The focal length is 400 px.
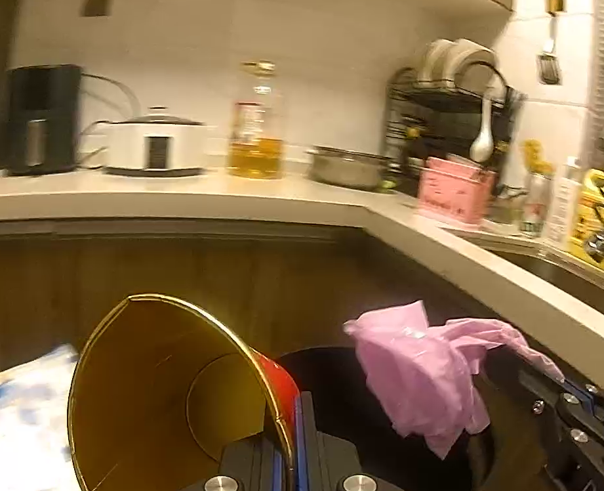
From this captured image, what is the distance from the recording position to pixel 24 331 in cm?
70.4

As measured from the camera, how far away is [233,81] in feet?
4.035

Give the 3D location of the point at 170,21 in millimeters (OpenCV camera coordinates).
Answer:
(-403, -733, 1110)

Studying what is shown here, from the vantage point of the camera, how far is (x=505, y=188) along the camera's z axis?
1.117 metres

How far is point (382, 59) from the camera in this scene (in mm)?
1361

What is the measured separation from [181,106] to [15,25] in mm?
662

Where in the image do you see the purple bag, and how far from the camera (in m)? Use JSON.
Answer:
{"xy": [423, 379], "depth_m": 0.152}

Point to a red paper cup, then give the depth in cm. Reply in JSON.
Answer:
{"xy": [167, 399], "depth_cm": 14.3}

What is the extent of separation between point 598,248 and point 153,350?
2.437ft

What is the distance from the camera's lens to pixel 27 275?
0.682m

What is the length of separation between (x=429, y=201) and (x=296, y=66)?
70.8 centimetres

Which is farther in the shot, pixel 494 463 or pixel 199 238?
pixel 199 238

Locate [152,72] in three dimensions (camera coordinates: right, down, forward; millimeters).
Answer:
(-457, -559, 1136)

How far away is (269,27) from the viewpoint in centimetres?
121.4

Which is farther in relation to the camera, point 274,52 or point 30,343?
point 274,52

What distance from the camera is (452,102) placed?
1.190 meters

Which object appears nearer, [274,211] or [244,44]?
[274,211]

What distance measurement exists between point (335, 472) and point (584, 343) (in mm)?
392

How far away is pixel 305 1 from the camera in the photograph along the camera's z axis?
1223 mm

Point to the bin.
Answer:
(338, 399)
